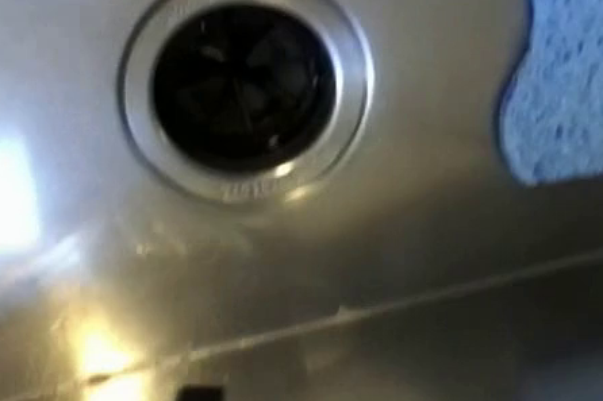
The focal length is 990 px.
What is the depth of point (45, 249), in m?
0.491
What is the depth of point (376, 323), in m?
0.541
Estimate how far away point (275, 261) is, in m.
0.518
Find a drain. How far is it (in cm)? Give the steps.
Pixel: (245, 70)
Opposite edges: (122, 87), (368, 87)
Apparent size = 368 - 122 = 246 px
True size ~ 11.6 cm
Depth = focal length * true size / apparent size = 990 * 11.6 / 246 = 46.7 cm
